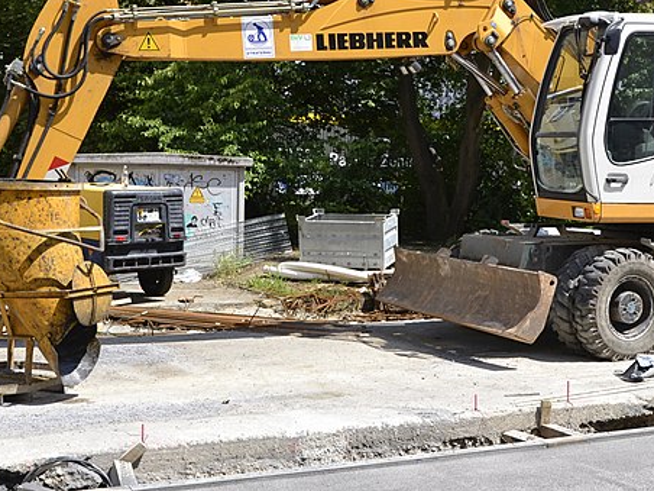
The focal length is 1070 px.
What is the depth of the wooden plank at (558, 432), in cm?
782.0
